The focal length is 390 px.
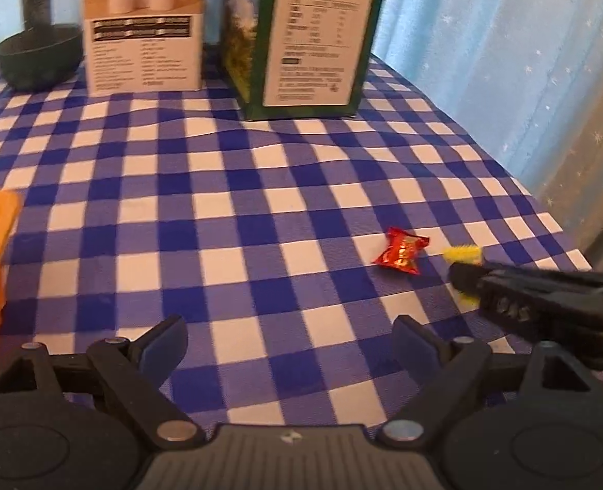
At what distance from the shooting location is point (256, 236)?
0.268 meters

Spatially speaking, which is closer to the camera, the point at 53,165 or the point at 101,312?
the point at 101,312

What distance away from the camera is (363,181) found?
32.6 cm

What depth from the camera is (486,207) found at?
339mm

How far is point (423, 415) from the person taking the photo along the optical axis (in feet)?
0.215

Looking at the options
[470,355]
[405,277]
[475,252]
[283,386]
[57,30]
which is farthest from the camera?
[57,30]

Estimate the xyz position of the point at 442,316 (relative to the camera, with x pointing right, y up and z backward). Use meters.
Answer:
(0.097, -0.050, -0.249)

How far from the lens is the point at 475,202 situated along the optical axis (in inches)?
13.35

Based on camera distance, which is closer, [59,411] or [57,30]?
[59,411]

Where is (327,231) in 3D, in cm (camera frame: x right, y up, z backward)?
(1.9, 1.0, -28.3)

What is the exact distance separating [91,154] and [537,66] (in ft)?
2.648

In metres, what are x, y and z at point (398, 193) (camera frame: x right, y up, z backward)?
(0.084, 0.044, -0.325)

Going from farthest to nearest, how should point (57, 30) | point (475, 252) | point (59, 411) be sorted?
point (57, 30)
point (475, 252)
point (59, 411)

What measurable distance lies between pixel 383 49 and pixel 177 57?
17.16 inches

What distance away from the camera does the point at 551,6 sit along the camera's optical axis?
52.6 cm

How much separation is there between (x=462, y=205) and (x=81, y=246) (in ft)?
1.040

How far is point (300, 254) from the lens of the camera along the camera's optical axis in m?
0.264

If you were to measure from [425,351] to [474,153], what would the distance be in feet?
1.167

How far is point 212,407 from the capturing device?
0.184m

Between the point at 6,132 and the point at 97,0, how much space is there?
6.56 inches

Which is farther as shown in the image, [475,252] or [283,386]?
[475,252]

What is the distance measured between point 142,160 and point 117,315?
0.487 ft

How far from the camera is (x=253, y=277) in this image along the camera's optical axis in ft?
0.804
